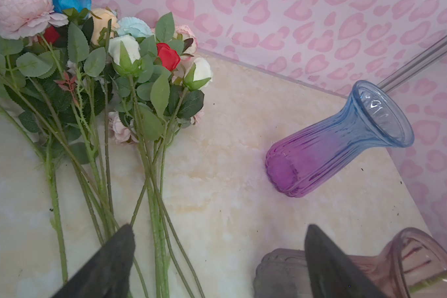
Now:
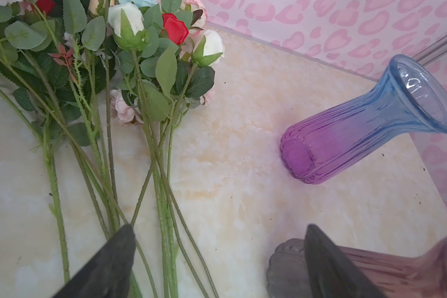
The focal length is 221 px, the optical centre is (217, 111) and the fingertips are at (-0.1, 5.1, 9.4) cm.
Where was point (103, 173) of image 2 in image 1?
[101, 188]
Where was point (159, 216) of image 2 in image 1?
[153, 229]
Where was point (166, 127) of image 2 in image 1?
[159, 146]
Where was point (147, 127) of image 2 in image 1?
[141, 146]
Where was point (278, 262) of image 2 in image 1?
[264, 271]
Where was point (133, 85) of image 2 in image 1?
[129, 108]
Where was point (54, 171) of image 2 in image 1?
[55, 188]
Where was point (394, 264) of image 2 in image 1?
[360, 262]
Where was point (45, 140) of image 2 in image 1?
[47, 159]
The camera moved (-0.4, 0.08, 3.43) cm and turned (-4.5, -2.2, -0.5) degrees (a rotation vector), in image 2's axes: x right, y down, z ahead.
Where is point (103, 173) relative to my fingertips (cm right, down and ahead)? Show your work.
In image 1: (101, 188)
Lens distortion: small, but non-square pixels can throw off triangulation
Depth by eye ≈ 26.5 cm
Right of the camera ≈ -13.7 cm
Down from the camera ≈ 6.9 cm
From the fingertips = (right, down, depth) - fingertips = (-13.7, 6.9, 26.5) - (-0.1, 5.1, 9.4) = (-13.6, 1.8, 17.1) cm
Would the fingertips close on that exact spot? no
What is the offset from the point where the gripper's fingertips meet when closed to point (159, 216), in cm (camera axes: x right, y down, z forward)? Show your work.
In image 1: (153, 229)
Lens distortion: small, but non-square pixels can throw off triangulation
Depth by eye ≈ 27.9 cm
Right of the camera ≈ -7.3 cm
Down from the camera ≈ 12.4 cm
From the fingertips = (right, down, depth) - fingertips = (-7.3, 12.4, 27.9) - (-0.1, 5.1, 9.4) = (-7.2, 7.3, 18.5) cm
Would the fingertips close on that exact spot? no
